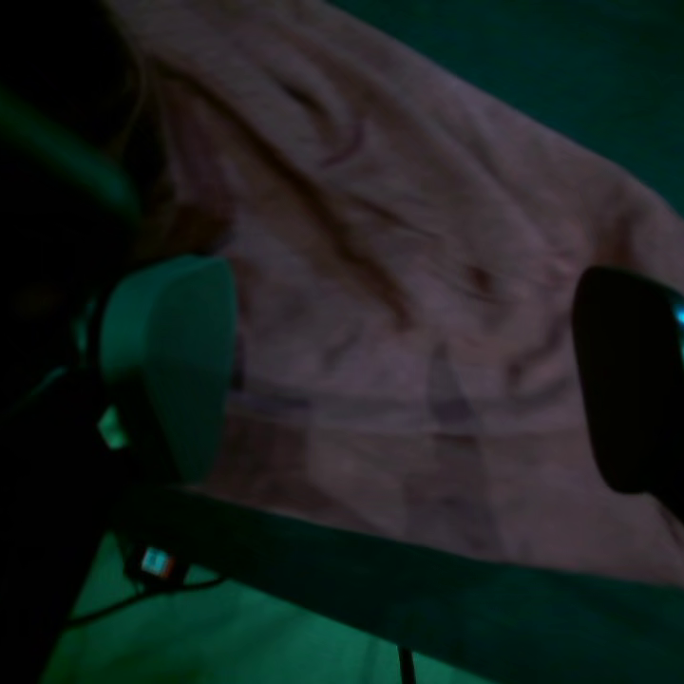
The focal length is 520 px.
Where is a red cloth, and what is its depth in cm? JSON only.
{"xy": [419, 217], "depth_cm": 20.1}
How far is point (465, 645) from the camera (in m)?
0.227
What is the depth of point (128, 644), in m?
0.955
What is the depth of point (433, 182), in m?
0.199
